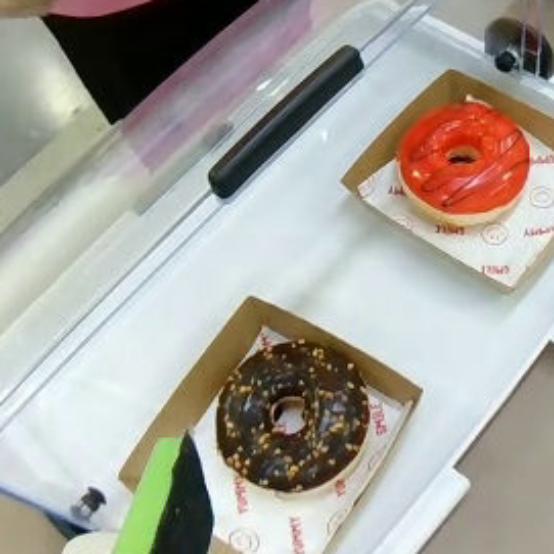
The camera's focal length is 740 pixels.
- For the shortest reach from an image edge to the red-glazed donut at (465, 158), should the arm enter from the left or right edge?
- right
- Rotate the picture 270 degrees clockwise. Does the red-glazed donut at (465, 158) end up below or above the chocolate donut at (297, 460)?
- above
